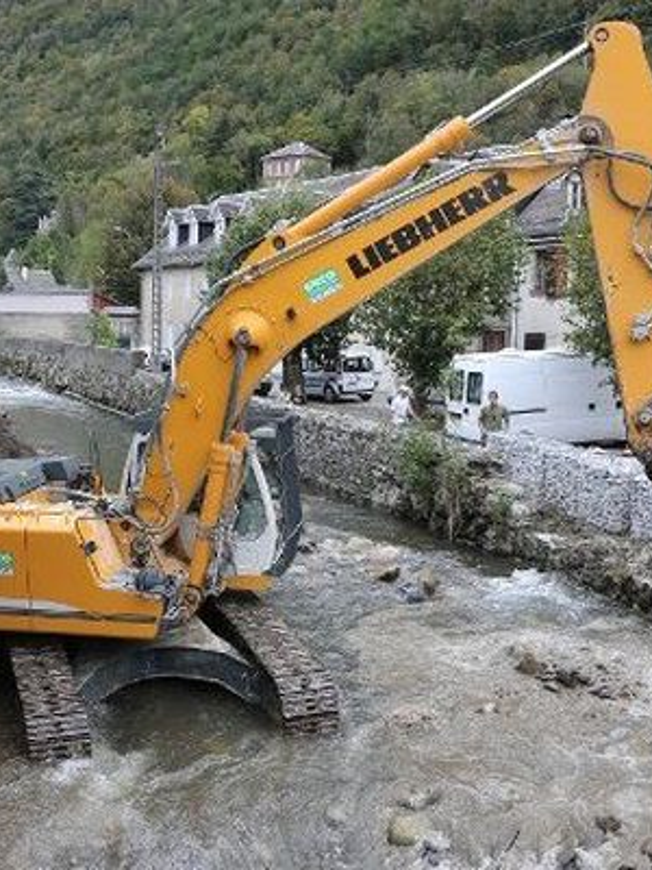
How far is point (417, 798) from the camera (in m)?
8.406
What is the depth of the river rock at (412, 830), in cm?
793.8
